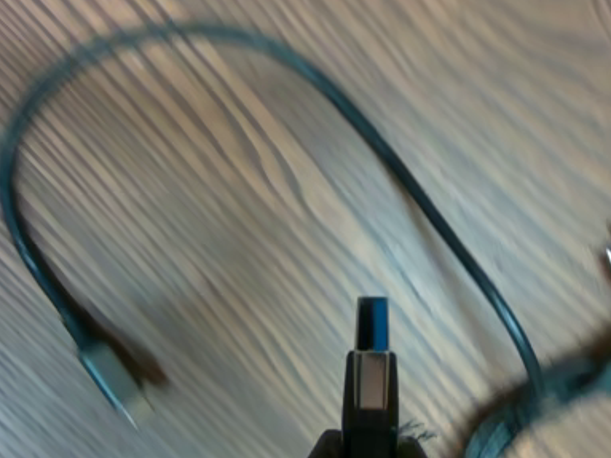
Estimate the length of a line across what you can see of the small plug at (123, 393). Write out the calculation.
Actual span ≈ 3.2 cm
Edges: (90, 345), (142, 420)
Apparent span = √((142 − 90)² + (420 − 345)²) = 91 px
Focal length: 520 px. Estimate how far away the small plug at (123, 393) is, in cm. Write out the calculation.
Depth = focal length × actual span / apparent span = 520 × 3.2 / 91 = 18.3 cm
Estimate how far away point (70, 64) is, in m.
0.167
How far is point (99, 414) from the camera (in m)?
0.180
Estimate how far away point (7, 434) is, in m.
0.174
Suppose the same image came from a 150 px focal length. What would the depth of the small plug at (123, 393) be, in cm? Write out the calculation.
Depth = focal length × actual span / apparent span = 150 × 3.2 / 91 = 5.3 cm
